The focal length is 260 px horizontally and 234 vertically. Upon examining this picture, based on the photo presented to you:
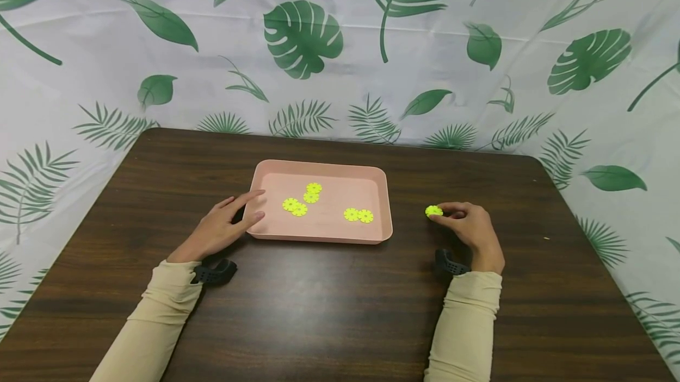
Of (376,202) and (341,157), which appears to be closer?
(376,202)

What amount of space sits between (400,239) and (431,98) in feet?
1.228

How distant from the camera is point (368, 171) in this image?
606 mm

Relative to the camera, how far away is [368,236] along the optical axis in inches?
19.94

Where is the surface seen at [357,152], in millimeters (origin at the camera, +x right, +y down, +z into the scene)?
(47, -113, 684)

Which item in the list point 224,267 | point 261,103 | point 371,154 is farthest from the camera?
point 371,154

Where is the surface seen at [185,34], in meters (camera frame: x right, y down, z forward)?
(-0.280, -0.316, 0.466)

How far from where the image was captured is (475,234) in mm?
449

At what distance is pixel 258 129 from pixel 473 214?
0.522 metres

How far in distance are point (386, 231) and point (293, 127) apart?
1.176 ft

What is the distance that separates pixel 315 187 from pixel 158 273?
1.024ft

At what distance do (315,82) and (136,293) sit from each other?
528mm

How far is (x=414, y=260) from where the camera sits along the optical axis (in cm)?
49.5

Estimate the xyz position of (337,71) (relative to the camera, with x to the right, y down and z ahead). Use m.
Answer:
(-0.006, -0.277, 0.541)

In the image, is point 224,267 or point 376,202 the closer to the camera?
point 224,267

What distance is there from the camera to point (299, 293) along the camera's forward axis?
437 mm

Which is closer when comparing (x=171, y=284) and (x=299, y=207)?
(x=171, y=284)

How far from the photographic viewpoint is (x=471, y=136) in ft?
2.337

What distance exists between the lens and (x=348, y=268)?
0.470 m

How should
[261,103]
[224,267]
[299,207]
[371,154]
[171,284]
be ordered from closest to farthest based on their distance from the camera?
[171,284], [224,267], [299,207], [261,103], [371,154]

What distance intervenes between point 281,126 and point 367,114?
214 millimetres

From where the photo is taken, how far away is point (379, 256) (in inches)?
19.47

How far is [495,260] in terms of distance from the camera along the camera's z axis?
1.396ft
